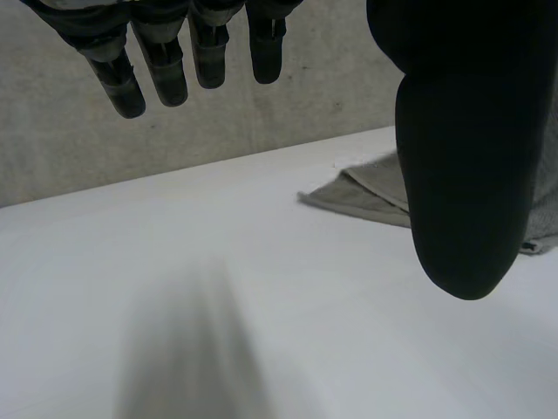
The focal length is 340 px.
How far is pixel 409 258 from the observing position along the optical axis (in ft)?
1.23

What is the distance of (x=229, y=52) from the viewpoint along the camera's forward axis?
2.242 ft
